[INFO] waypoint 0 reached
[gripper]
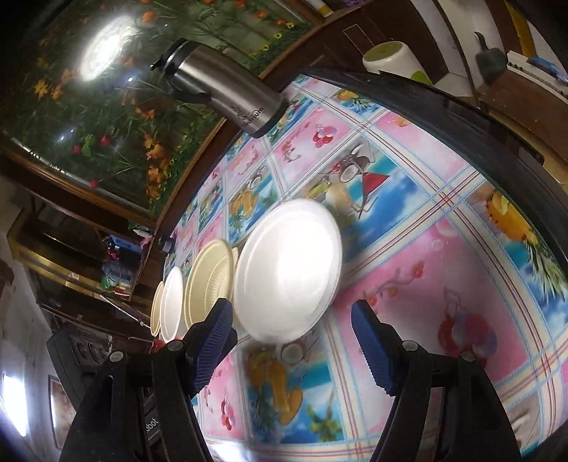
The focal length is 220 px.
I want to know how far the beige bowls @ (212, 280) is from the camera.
339 mm
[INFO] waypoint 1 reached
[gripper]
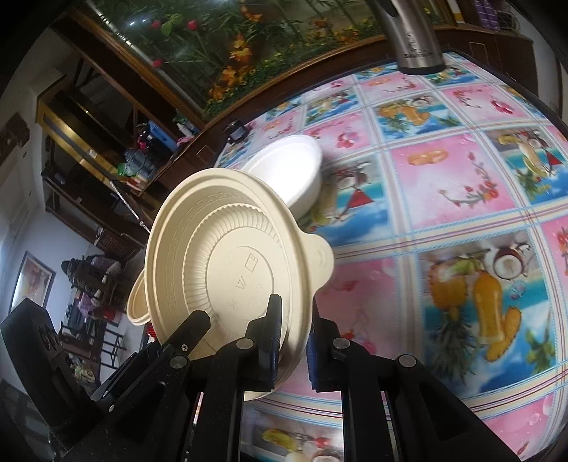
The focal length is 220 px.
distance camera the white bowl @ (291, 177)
314 mm
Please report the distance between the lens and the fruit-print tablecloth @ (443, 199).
174 mm
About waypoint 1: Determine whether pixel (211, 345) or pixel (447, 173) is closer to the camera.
pixel (211, 345)
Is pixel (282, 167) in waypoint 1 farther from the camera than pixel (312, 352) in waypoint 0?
yes
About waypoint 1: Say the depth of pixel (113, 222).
2738 mm
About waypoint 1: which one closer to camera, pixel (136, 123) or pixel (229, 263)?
pixel (229, 263)
